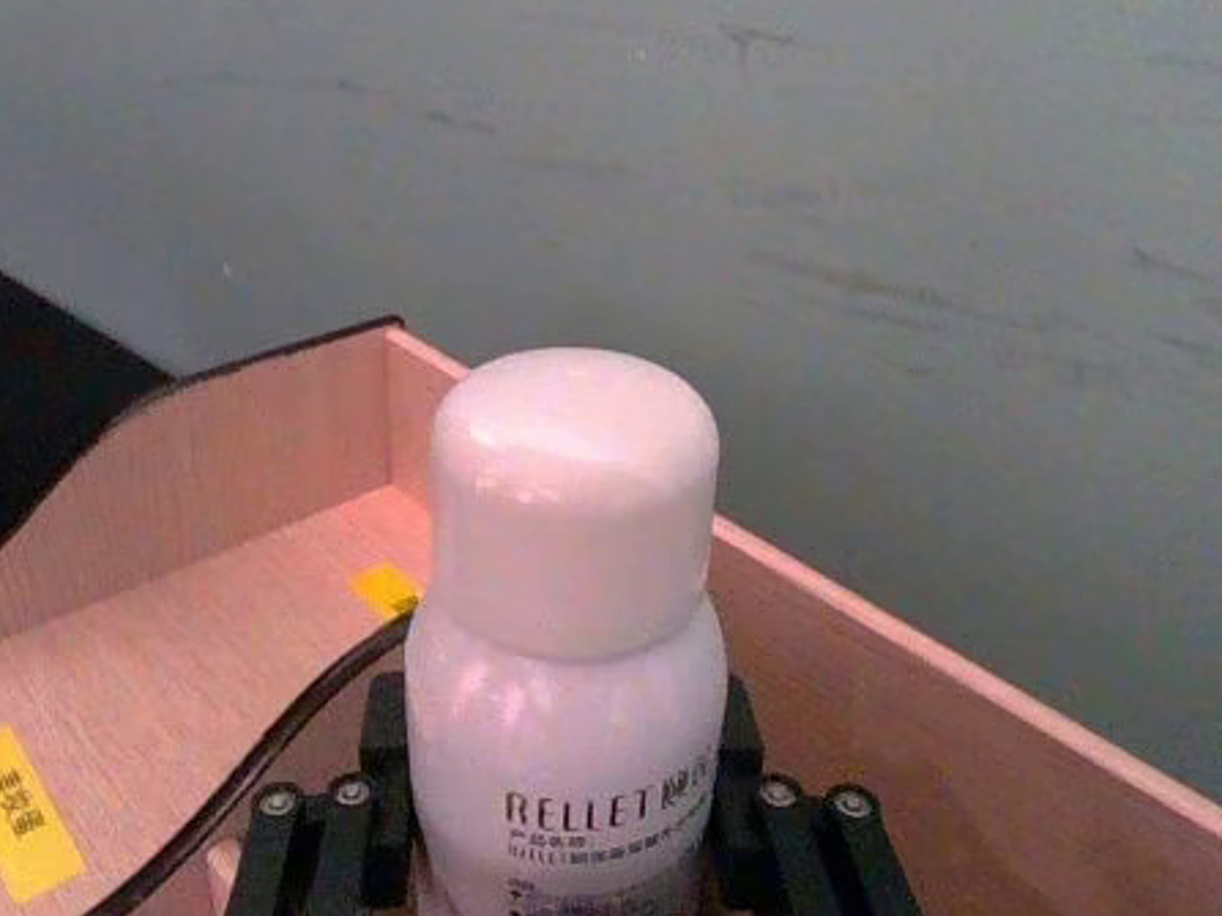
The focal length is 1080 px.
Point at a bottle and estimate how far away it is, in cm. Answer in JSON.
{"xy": [564, 657], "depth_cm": 11.6}
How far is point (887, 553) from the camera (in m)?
0.31
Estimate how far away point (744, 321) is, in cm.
31.7
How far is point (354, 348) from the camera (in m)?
0.31
